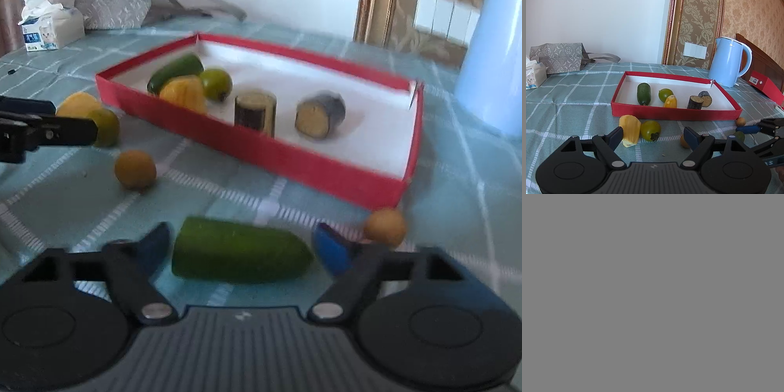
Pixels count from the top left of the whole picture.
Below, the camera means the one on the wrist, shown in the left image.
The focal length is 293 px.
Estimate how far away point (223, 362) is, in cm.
4.2
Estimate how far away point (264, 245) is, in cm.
13.7
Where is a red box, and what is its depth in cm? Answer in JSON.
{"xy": [333, 174], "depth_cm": 18.2}
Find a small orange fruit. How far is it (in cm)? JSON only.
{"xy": [135, 169], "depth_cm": 19.2}
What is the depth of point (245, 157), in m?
0.22
